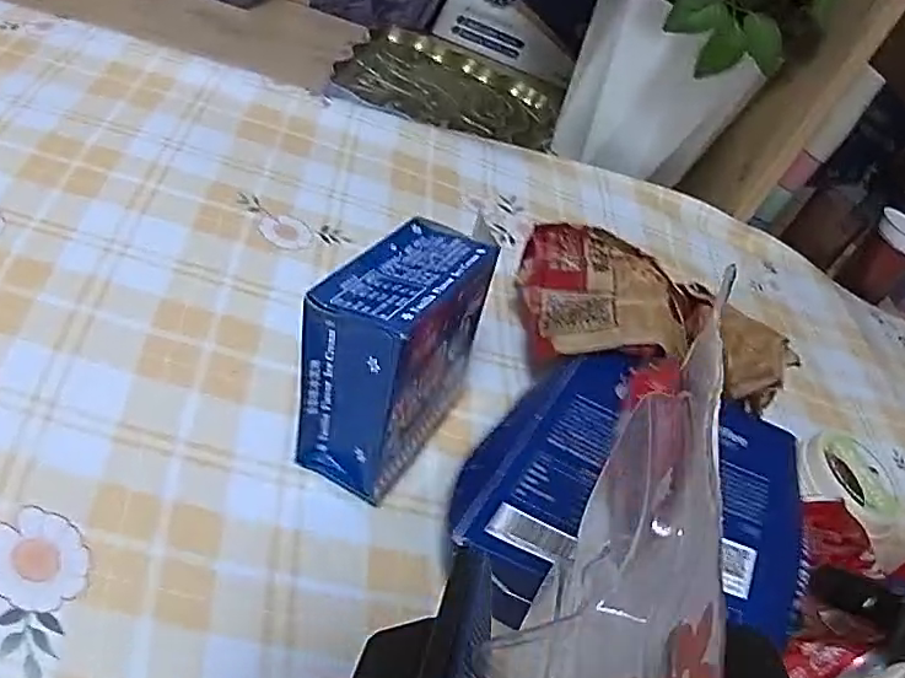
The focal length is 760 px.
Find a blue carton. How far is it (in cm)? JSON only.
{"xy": [389, 327], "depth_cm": 24.6}
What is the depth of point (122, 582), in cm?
21.3
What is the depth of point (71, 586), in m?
0.201
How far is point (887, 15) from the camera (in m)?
0.540
